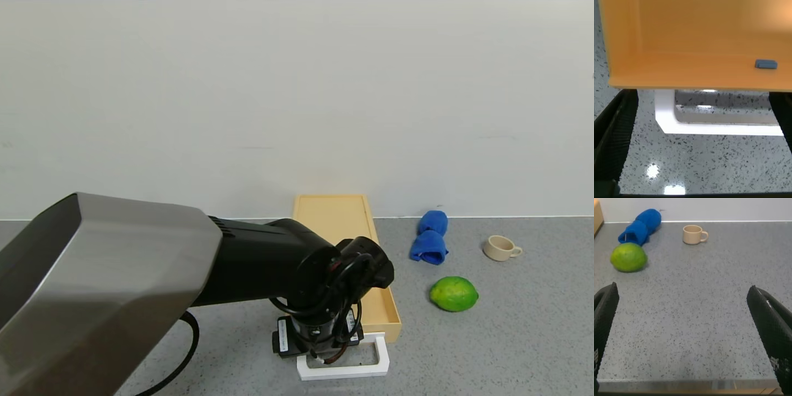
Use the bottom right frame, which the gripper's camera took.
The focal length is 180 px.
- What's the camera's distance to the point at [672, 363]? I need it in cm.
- 26.2 cm.
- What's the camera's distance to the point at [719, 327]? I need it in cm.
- 31.8 cm.
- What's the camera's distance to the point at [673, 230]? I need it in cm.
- 58.7 cm.
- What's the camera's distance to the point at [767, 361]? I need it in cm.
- 28.1 cm.
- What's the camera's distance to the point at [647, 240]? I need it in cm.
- 53.0 cm.
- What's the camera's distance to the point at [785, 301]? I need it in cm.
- 37.8 cm.
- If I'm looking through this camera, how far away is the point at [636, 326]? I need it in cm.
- 30.2 cm.
